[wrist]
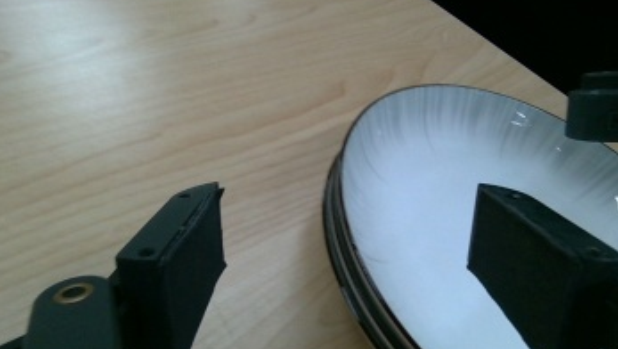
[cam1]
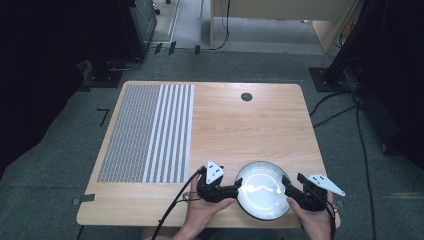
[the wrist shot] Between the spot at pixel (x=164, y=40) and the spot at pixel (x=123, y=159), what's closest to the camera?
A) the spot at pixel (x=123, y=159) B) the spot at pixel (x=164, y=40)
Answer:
A
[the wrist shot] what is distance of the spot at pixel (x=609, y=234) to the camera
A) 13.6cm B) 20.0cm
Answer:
B
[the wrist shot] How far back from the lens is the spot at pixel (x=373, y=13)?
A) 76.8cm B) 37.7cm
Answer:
B
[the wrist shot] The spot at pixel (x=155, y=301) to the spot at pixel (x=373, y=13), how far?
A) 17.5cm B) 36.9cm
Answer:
B
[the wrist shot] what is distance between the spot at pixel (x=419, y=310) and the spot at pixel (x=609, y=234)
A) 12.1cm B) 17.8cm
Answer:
A
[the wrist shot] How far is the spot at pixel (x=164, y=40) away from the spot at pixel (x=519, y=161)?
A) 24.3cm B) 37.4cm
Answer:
A
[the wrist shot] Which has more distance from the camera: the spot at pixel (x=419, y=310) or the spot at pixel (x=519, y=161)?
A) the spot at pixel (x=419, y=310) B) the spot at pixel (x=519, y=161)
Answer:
B
